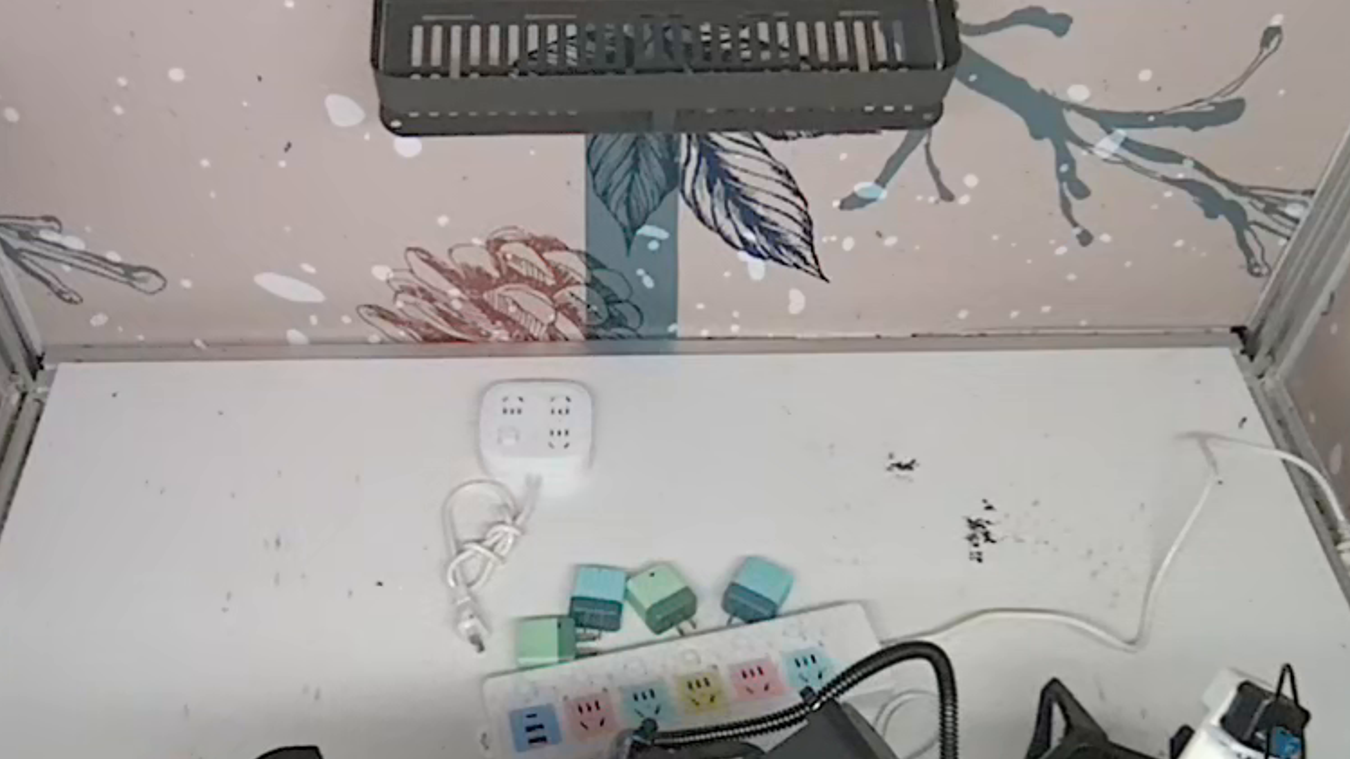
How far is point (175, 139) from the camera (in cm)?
110.4
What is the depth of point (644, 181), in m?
1.15
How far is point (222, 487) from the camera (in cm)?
113.9
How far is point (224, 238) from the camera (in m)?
1.19
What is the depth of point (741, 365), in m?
1.28
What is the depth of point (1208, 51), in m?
1.05
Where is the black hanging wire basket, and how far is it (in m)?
(474, 38), 0.958 m
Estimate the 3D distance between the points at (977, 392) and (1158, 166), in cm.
24.5
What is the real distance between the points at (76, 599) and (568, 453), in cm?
42.2
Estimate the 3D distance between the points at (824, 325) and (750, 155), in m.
0.20
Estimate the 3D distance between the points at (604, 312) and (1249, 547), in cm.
59.8
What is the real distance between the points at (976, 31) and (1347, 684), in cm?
58.2
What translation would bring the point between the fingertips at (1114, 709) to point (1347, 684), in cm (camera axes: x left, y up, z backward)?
-24.5, -1.1, -16.2
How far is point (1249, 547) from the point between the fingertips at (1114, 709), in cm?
33.1
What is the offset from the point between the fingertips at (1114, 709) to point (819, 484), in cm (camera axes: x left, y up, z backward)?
13.6, 14.0, -29.6
